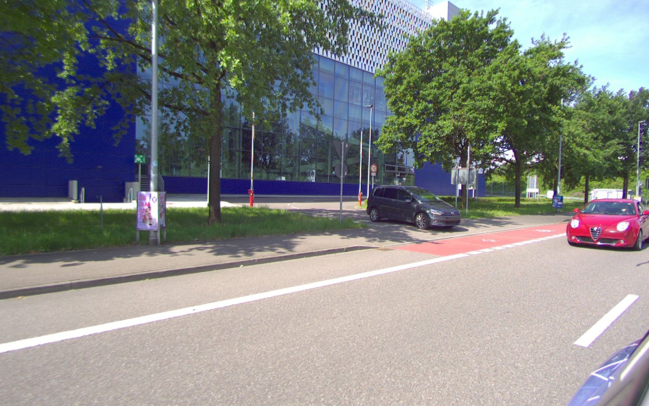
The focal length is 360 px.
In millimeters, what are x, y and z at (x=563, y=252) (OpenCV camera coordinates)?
(6253, 1231, 9848)

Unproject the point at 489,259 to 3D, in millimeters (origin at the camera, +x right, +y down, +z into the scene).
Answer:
(3757, 1250, 8519)

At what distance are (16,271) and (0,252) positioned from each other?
5.59 feet

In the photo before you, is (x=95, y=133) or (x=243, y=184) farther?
(x=243, y=184)

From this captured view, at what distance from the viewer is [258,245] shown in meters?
9.18

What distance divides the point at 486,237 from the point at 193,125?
11859 millimetres

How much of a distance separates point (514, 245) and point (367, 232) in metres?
4.45

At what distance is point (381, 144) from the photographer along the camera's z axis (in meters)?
30.7

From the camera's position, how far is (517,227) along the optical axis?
17.1 meters

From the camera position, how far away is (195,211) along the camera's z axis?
18.0m

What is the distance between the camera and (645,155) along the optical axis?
48.7 meters

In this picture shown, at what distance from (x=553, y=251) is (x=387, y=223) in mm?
6921

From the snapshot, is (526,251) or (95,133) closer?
(526,251)

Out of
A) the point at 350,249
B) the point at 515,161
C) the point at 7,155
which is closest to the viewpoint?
the point at 350,249

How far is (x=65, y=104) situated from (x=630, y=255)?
19859 mm

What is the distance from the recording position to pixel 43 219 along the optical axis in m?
13.2

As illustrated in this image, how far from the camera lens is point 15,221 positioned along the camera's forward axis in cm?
1258

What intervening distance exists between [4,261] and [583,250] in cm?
1331

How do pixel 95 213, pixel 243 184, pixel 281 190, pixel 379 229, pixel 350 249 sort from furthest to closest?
pixel 281 190
pixel 243 184
pixel 95 213
pixel 379 229
pixel 350 249

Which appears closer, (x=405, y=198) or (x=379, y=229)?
(x=379, y=229)

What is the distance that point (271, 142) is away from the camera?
64.0 m

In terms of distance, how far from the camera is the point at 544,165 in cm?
4031

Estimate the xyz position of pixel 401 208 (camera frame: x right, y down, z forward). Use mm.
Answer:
(3216, 209, 15510)
